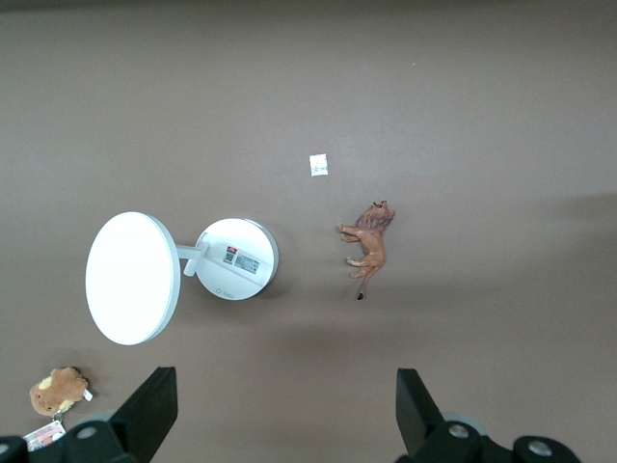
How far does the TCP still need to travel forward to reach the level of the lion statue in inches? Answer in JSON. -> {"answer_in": 14.6}
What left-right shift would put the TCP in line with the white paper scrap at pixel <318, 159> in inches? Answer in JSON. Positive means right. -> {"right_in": 0.8}
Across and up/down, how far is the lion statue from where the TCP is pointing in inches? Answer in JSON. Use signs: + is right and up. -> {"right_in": 3.6, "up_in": 1.5}
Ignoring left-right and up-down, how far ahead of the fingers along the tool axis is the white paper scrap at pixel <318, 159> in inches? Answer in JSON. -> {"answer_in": 15.6}
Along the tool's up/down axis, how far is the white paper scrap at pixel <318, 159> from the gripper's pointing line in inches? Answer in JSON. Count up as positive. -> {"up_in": 5.5}
